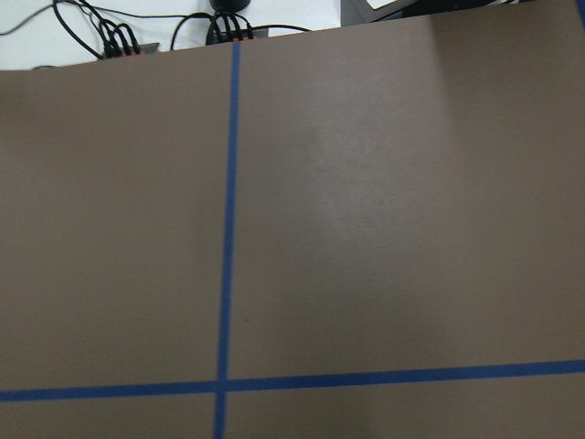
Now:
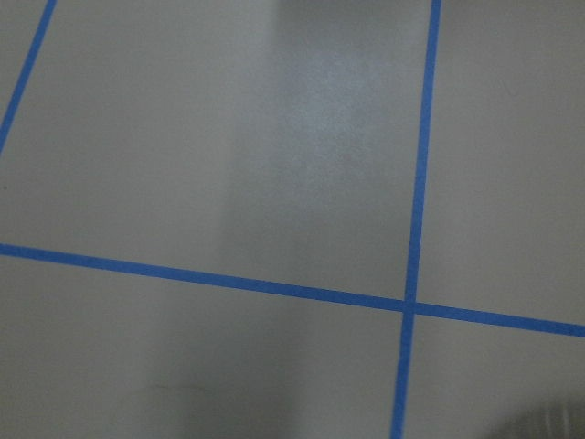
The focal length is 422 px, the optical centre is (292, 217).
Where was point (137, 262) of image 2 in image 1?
[405, 369]
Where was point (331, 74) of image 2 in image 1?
[523, 142]
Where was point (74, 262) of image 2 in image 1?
[342, 382]
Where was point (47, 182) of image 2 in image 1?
[288, 306]
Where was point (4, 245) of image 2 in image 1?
[266, 379]
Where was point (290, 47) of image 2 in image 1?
[472, 126]
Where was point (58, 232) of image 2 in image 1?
[316, 354]
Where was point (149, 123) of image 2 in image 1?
[366, 227]
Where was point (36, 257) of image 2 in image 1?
[302, 385]
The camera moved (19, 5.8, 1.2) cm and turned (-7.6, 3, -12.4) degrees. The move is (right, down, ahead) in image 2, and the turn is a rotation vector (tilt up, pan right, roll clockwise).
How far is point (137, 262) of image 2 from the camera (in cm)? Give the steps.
Match in image 1: (405, 369)
Lens distortion: small
Without the rotation = (405, 369) rotated by (7.6, -3, 12.4) degrees = (350, 325)
Shift in x = 350 - 137 = 213 px
Pixels from centre = 350 - 292 = 58 px
Depth = (focal length × move right - pixels from centre × move ahead) / shift = (422 × 19 - 58 × 1.2) / 213 = (8018 - 69.6) / 213 = 7948.4 / 213 = 37.3 cm
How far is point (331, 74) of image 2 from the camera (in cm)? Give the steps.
Match in image 1: (523, 142)
Lens distortion: small
Without the rotation = (523, 142) rotated by (7.6, -3, 12.4) degrees = (517, 136)
Shift in x = 517 - 331 = 186 px
Pixels from centre = 517 - 292 = 225 px
Depth = (focal length × move right - pixels from centre × move ahead) / shift = (422 × 19 - 225 × 1.2) / 186 = (8018 - 270) / 186 = 7748 / 186 = 41.7 cm
